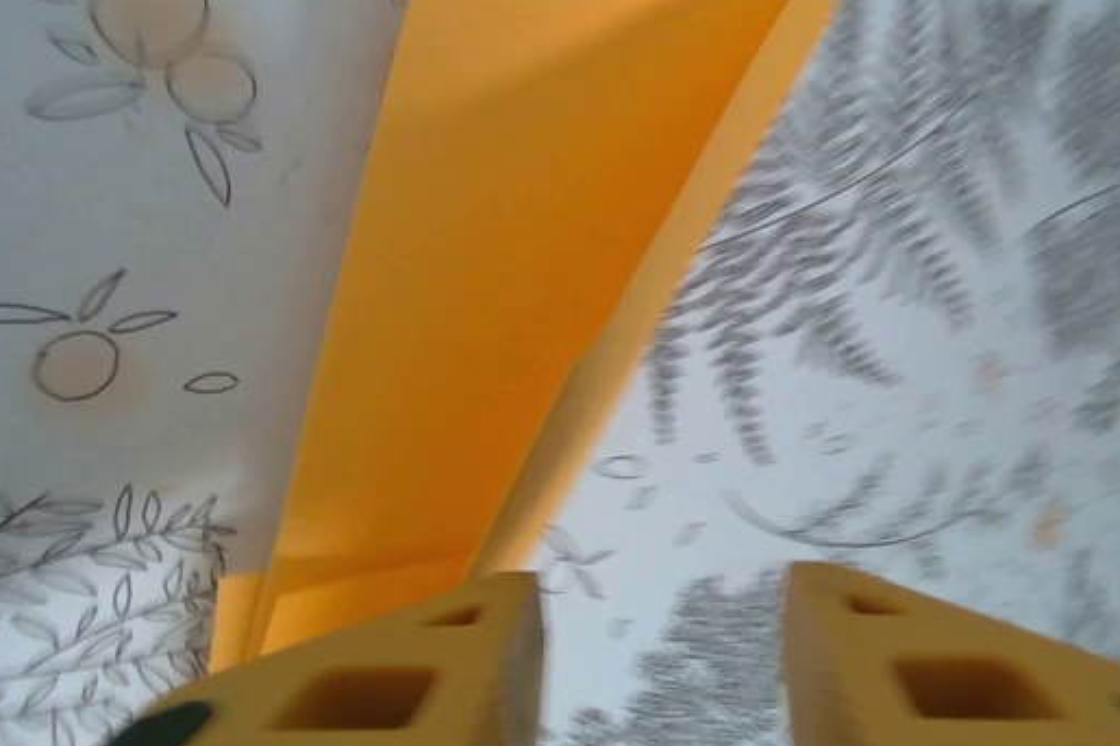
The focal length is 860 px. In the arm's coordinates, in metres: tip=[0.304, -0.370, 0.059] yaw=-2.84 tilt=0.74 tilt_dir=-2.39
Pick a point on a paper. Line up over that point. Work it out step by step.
Paper: at (525, 203)
Going straight down, the gripper lands at: (467, 488)
Error right in the picture ≈ 0.012 m
Error up in the picture ≈ 0.042 m
Picture right, in the arm's axes = (cos(yaw), sin(yaw)) = (cos(-2.84), sin(-2.84)) = (-0.955, -0.297)
Picture up, in the arm's axes = (-sin(yaw), cos(yaw)) = (0.297, -0.955)
Move = error right · picture right + error up · picture up = 0.012 · (-0.955, -0.297) + 0.042 · (0.297, -0.955) = (0.001, -0.044) m
Target = tip + move = (0.304, -0.370) + (0.001, -0.044) = (0.305, -0.414) m
Distance to move = √(0.001² + (-0.044)²) = 0.044 m
Lined up already (within 0.02 m)? 0.044 ≥ 0.02, so no
